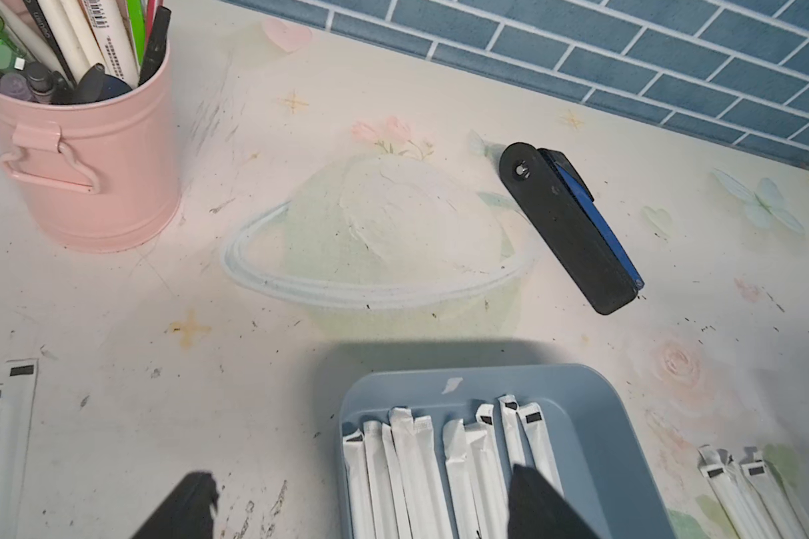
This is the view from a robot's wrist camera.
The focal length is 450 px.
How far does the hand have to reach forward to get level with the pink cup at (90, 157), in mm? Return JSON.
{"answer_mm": 152}
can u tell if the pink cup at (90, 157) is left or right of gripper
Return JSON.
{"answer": "left"}
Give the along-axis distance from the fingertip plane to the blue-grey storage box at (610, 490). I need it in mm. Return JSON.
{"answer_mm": 117}
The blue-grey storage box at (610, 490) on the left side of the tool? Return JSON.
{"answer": false}
